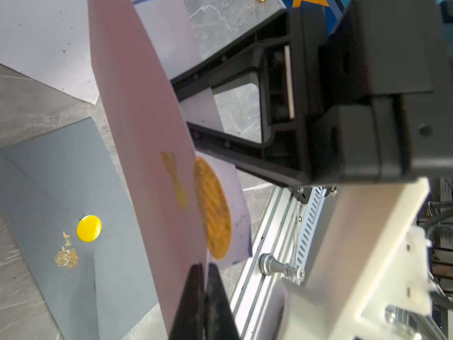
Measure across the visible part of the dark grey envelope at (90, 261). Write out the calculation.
Physical size: about 21.7 cm
Edges: (33, 138), (124, 334)
Apparent size = sqrt((124 - 33)^2 + (334 - 138)^2) = 216 px
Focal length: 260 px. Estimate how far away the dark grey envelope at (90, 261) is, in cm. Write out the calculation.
Depth = focal length * physical size / apparent size = 260 * 21.7 / 216 = 26.1 cm
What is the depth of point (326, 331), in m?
0.089
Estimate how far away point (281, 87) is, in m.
0.107
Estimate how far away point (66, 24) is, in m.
0.305
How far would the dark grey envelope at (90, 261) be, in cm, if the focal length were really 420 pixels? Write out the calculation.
Depth = focal length * physical size / apparent size = 420 * 21.7 / 216 = 42.2 cm
